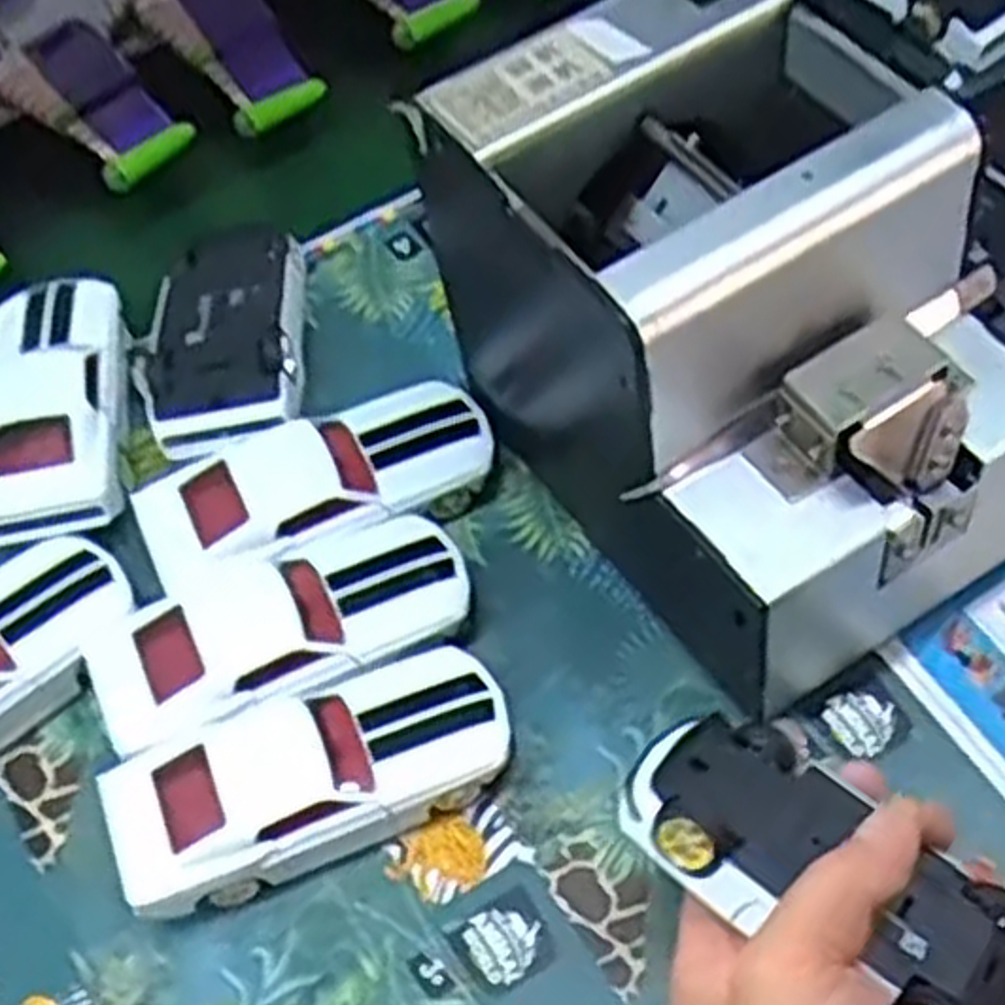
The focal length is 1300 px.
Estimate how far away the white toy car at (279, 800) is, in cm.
42.3
